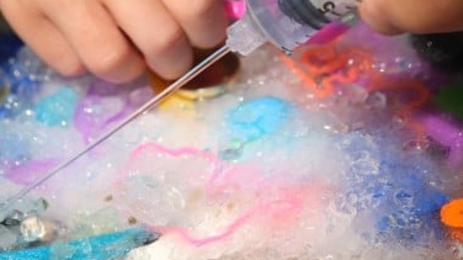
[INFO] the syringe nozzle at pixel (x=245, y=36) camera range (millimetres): 386
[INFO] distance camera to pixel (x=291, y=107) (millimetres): 410
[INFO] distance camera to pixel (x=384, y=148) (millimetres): 390
